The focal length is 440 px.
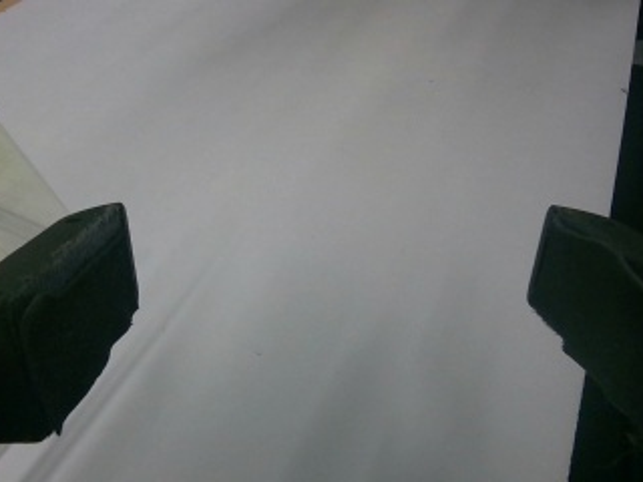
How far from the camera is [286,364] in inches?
5.89

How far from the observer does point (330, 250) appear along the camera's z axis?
179mm

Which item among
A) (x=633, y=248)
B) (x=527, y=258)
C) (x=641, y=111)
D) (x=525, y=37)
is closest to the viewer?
(x=633, y=248)

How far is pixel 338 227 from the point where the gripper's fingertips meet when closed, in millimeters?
78

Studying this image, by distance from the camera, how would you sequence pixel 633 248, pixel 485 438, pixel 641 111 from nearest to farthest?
pixel 633 248, pixel 485 438, pixel 641 111

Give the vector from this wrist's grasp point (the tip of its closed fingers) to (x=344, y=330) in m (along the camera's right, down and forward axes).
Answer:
(0.008, 0.036, 0.048)

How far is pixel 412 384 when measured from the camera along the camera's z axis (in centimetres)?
14.1

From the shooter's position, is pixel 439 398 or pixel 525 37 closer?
pixel 439 398

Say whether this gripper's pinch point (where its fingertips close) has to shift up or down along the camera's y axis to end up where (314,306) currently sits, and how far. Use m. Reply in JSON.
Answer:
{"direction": "down", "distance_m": 0.029}

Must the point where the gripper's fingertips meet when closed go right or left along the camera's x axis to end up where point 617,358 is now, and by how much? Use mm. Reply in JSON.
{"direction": "right", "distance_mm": 48}

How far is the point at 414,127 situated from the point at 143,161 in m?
0.143

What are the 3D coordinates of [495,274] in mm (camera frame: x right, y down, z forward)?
(64, 12, 163)

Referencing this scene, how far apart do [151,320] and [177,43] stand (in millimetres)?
231

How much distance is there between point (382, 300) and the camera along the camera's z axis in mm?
162

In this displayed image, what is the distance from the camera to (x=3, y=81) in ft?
1.011

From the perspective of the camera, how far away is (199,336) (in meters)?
0.160

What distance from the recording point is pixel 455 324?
15.2 cm

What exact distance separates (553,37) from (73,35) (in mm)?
352

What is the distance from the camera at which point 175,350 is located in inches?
6.19

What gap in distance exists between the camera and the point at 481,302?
0.515 ft

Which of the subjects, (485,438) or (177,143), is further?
(177,143)

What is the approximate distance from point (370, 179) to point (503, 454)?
121mm

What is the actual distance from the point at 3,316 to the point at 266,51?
268mm

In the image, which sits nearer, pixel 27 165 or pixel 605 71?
pixel 27 165

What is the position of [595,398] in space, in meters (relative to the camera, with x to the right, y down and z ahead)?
(0.081, 0.047, 0.131)

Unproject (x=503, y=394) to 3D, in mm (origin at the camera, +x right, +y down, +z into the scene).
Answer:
(56, 47, 136)

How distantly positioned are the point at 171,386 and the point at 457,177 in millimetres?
145
